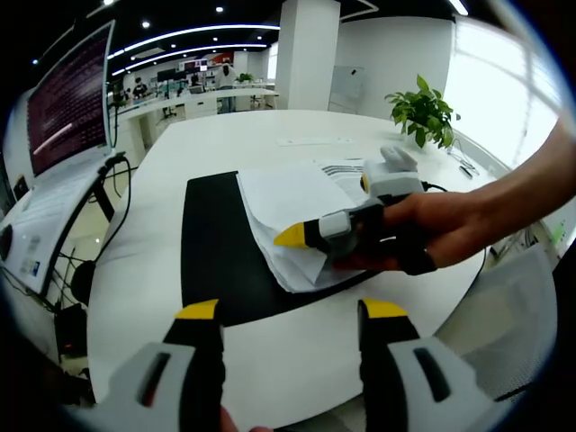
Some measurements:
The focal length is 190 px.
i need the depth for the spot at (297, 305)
From the lens, the spot at (297, 305) is about 19.8 cm away.

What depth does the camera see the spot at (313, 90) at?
The distance from the camera to the spot at (313, 90) is 250.0 cm.

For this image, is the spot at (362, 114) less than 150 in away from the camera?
yes

